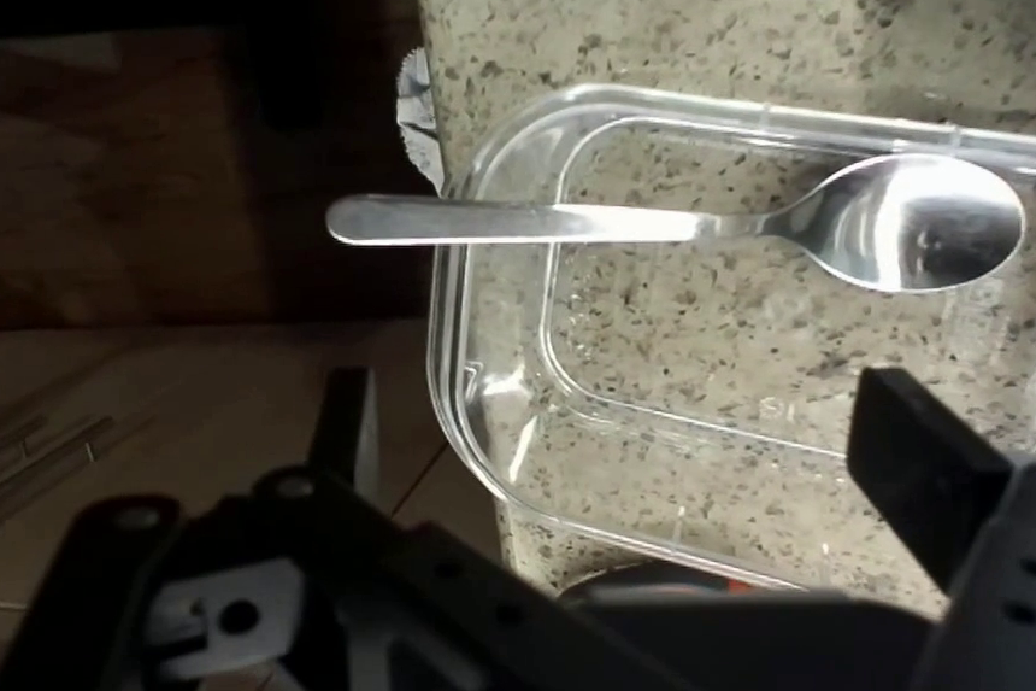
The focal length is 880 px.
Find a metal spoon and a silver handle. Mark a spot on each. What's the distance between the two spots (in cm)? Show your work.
Metal spoon: pixel (912, 222), depth ≈ 25.0 cm
Silver handle: pixel (371, 218), depth ≈ 23.4 cm
Difference in the image plane ≈ 15.2 cm
Depth difference = 25.0 - 23.4 = 1.6 cm
Straight-line distance = sqrt(difference in the image plane^2 + depth difference^2) = sqrt(15.2^2 + 1.6^2) = 15.3 cm
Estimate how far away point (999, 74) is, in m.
0.237
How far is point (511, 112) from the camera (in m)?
0.285
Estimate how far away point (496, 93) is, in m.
0.285
